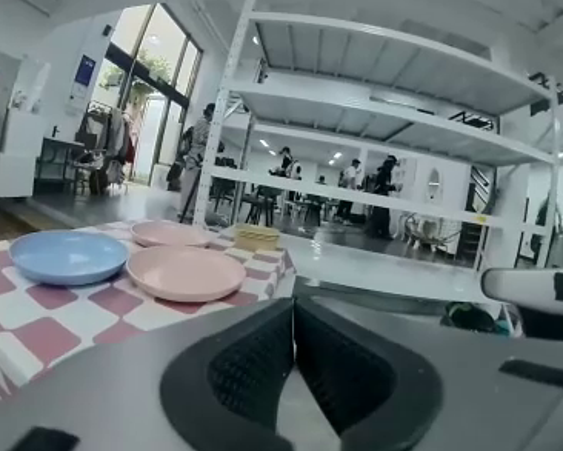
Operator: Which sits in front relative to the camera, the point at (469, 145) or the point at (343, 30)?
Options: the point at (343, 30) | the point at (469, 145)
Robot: the point at (343, 30)
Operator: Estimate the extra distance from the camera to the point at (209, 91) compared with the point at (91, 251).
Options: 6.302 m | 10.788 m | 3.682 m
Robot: 6.302 m
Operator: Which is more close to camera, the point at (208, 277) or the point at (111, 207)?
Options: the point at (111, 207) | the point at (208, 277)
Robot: the point at (208, 277)
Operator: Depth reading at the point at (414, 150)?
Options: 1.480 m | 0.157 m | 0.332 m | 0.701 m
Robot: 1.480 m
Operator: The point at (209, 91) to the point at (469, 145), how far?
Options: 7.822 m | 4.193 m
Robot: 7.822 m
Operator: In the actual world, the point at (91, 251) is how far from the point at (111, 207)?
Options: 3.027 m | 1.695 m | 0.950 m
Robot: 3.027 m
